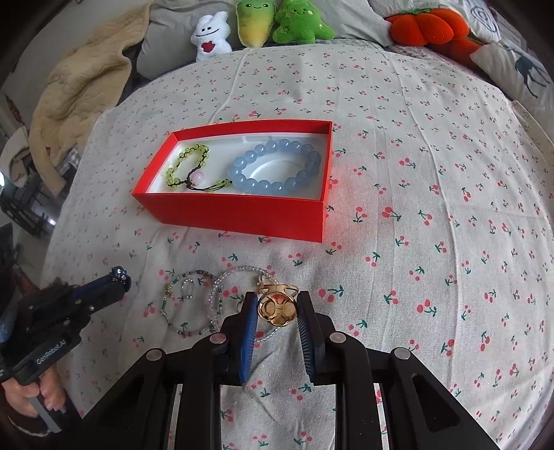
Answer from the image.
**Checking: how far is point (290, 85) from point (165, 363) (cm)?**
About 36.5 centimeters

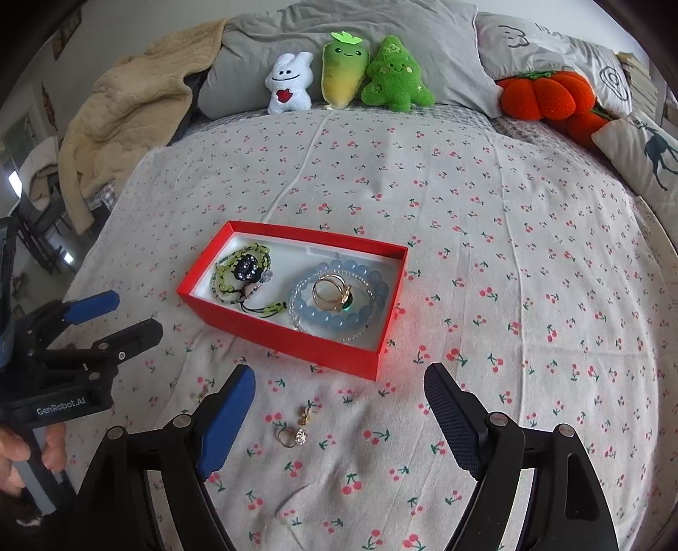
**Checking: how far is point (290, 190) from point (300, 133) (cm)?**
About 14.8 centimeters

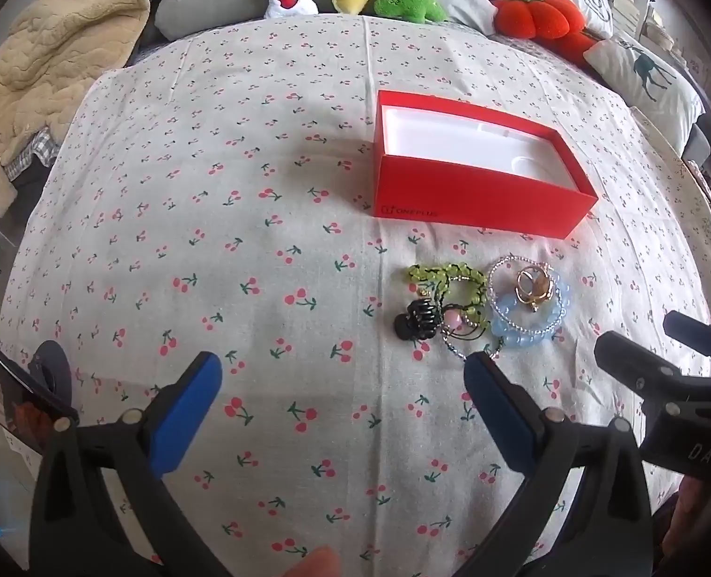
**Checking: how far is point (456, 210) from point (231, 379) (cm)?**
About 18.2 centimeters

